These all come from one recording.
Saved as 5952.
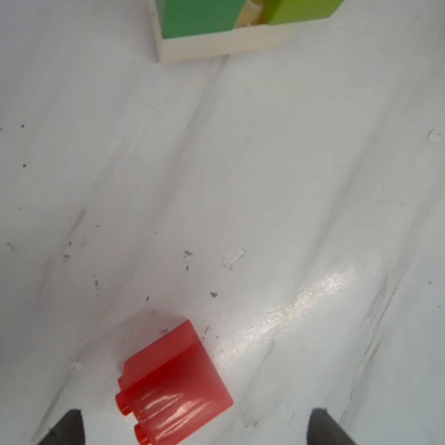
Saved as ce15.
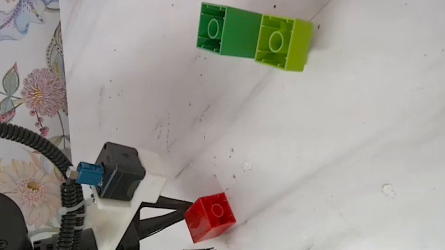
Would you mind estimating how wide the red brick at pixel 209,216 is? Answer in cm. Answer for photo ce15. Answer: 4.9 cm.
